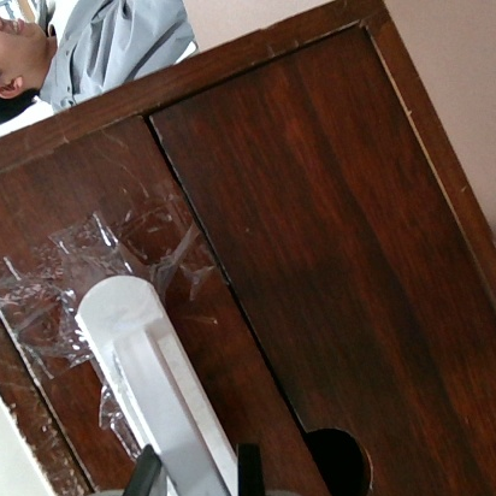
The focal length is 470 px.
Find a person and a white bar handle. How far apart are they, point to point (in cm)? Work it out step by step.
Person: pixel (46, 54), depth ≈ 105.1 cm
White bar handle: pixel (155, 385), depth ≈ 15.6 cm
Gap across the image ≈ 69.5 cm
Depth gap = 105.1 - 15.6 = 89.5 cm
Distance = sqrt(gap across the image^2 + depth gap^2) = sqrt(69.5^2 + 89.5^2) = 113.3 cm
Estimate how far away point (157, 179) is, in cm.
18.9
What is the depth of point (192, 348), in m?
0.191
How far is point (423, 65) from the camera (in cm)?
21.7
